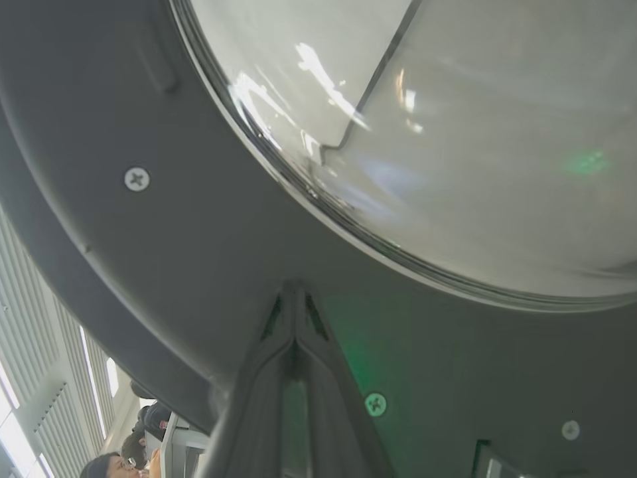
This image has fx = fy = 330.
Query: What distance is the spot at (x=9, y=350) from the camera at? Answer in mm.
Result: Roughly 1881 mm from the viewpoint.
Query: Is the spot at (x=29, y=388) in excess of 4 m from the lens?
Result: No
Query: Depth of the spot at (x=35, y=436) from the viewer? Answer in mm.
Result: About 2173 mm from the camera.
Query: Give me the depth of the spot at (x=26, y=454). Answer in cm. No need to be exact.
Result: Depth: 212 cm.
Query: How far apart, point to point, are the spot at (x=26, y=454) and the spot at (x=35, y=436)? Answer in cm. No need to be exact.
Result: It's about 13 cm.
